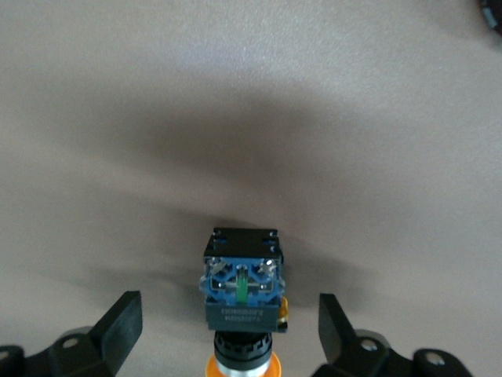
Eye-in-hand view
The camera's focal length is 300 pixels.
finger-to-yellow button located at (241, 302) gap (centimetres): 4
